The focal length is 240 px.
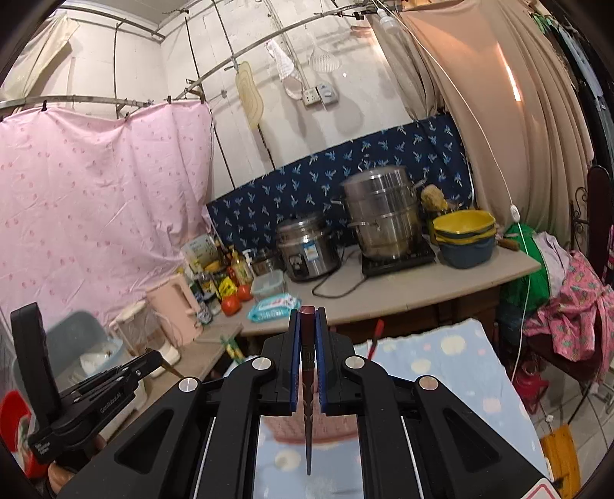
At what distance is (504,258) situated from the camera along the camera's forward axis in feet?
2.003

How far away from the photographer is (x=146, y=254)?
856 mm

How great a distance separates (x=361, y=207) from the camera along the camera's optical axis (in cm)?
80.2

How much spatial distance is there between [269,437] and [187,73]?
77.02 inches

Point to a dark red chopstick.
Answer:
(307, 384)

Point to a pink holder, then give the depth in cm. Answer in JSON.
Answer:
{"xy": [332, 427], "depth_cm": 32.2}

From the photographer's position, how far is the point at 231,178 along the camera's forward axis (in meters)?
1.338

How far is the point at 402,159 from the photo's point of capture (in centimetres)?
100.4

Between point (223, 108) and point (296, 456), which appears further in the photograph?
point (223, 108)

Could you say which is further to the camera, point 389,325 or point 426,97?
point 426,97

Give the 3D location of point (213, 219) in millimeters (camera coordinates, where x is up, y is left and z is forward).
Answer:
(236, 582, 1358)

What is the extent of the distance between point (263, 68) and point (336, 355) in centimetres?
152.3

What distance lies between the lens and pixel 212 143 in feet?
4.149

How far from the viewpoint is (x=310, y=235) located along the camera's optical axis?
970 millimetres

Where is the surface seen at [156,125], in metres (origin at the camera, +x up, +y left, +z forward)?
(0.697, 0.802, 0.917)

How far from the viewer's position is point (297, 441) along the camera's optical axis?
342 mm

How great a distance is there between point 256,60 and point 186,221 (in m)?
1.051

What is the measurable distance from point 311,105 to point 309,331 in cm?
130.6

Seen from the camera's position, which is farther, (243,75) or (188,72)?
(188,72)
